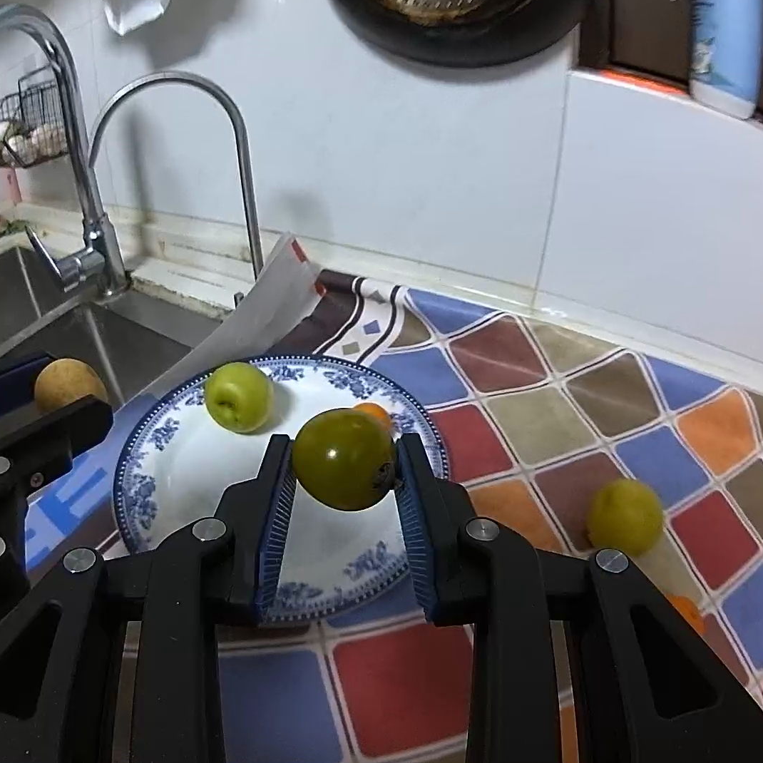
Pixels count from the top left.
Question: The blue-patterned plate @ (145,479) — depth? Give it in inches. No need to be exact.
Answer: ~10 in

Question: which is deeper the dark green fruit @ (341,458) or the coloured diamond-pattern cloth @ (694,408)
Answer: the coloured diamond-pattern cloth

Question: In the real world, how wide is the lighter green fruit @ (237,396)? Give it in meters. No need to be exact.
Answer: ~0.05 m

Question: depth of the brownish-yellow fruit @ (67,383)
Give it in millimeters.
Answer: ~134 mm

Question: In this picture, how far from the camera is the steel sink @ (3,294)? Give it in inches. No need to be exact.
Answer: ~22 in

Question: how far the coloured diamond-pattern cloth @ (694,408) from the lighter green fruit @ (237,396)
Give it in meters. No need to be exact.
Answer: ~0.36 m

